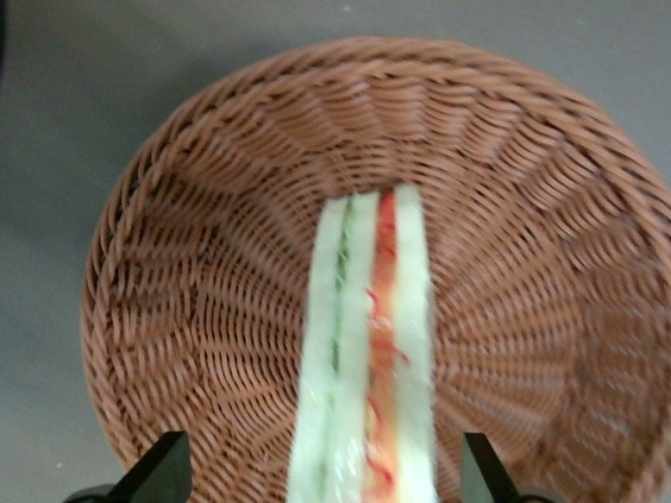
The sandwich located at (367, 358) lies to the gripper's right.
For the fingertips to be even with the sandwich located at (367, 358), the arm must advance 0.013 m.
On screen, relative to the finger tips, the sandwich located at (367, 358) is higher.
